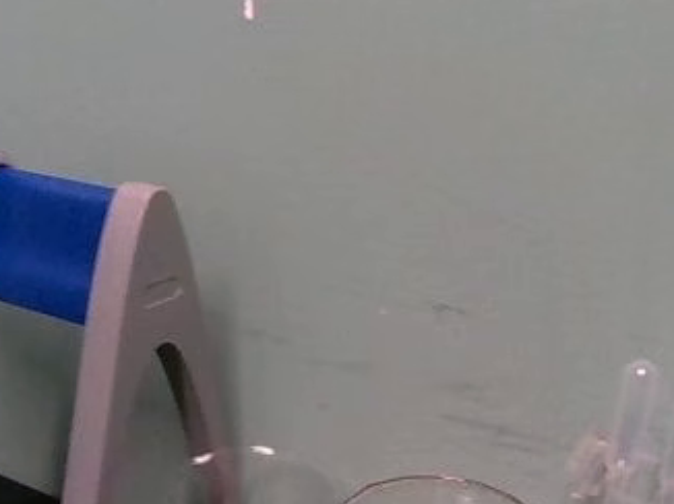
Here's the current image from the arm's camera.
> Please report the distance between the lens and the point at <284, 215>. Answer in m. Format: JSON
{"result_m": 0.463}
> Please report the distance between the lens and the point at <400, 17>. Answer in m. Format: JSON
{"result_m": 0.405}
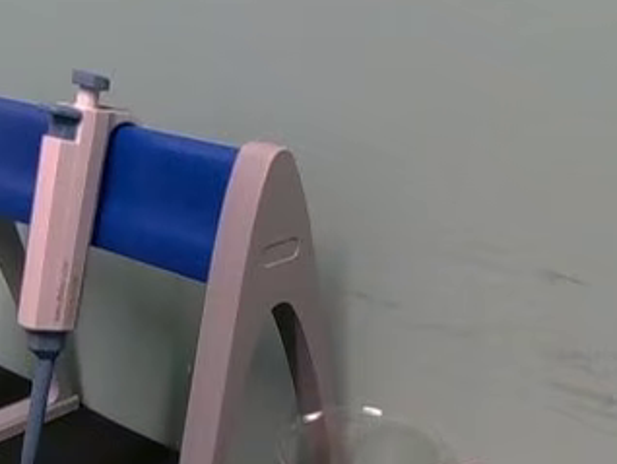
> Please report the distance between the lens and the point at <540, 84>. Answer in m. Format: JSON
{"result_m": 0.373}
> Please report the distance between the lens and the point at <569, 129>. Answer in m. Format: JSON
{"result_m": 0.368}
